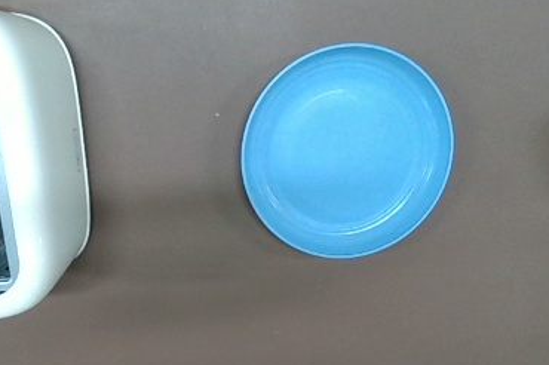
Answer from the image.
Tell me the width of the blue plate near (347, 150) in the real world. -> 19.7 cm
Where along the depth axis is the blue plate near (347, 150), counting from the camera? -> 55.1 cm
